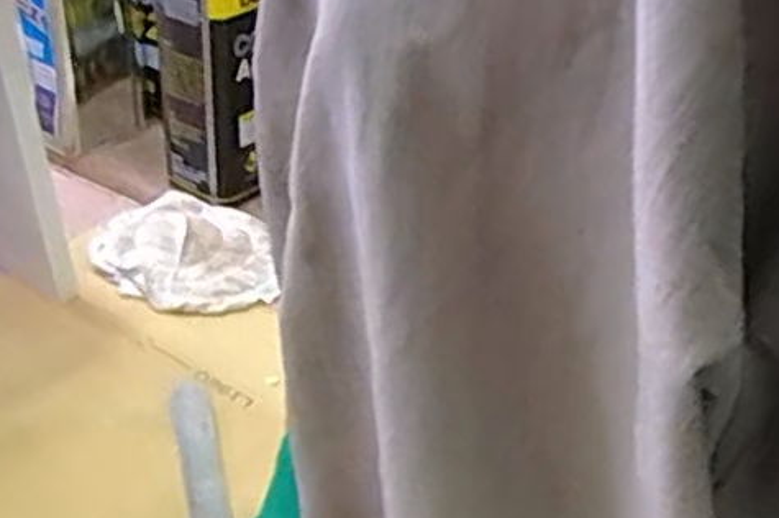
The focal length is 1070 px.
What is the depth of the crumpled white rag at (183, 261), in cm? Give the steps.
Endpoints: (87, 253), (270, 253)
Real size ≈ 15.8 cm
Apparent size = 270 - 87 = 183 px
Distance = focal length · real size / apparent size = 1070 · 15.8 / 183 = 92.4 cm
